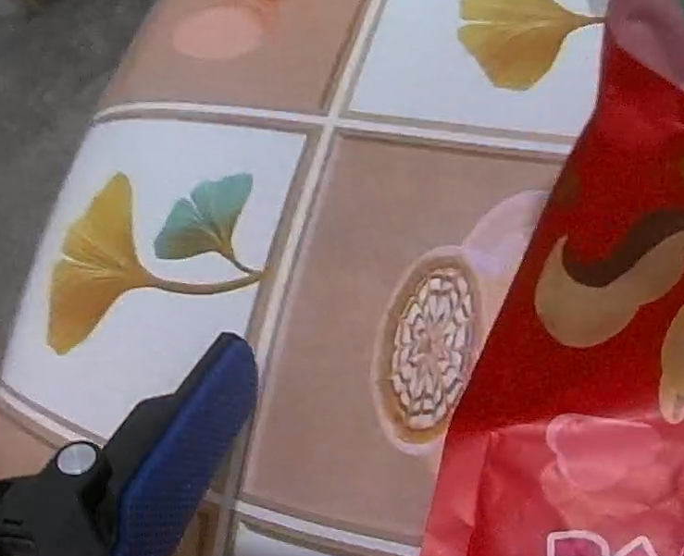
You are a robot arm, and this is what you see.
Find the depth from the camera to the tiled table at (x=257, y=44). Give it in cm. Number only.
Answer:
16.1
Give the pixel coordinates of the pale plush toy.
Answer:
pale plush toy not found
